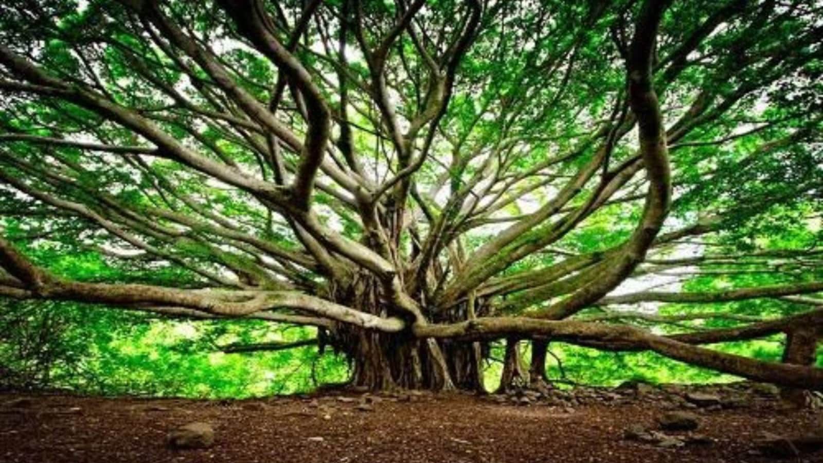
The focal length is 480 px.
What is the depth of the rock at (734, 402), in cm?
442.2
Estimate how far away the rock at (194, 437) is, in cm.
272.3
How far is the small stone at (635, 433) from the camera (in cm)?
304.3
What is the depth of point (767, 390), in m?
5.102
